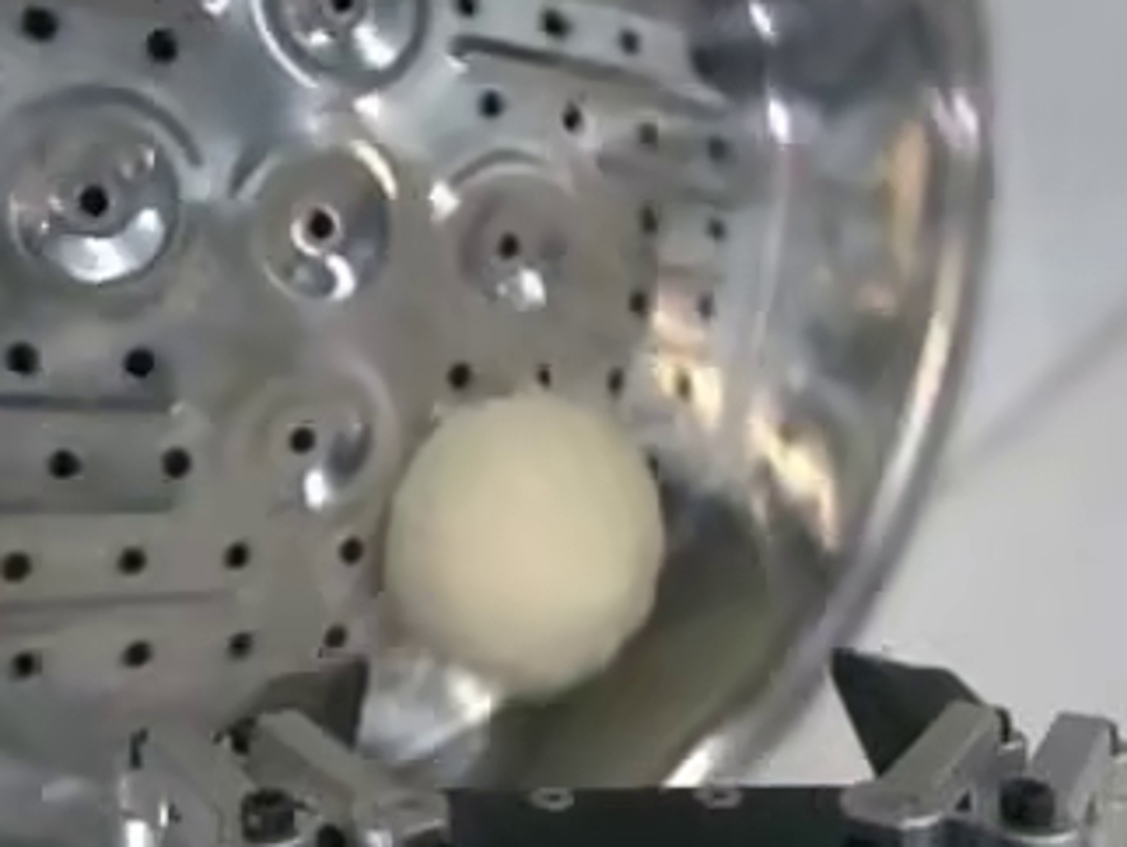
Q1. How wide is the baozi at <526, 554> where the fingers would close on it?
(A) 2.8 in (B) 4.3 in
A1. (A) 2.8 in

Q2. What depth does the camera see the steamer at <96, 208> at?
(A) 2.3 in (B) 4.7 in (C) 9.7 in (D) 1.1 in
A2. (C) 9.7 in

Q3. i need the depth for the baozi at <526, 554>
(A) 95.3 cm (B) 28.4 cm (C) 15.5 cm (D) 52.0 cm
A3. (B) 28.4 cm

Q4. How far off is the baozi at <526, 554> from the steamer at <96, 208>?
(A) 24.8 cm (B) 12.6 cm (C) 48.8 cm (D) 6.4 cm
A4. (B) 12.6 cm

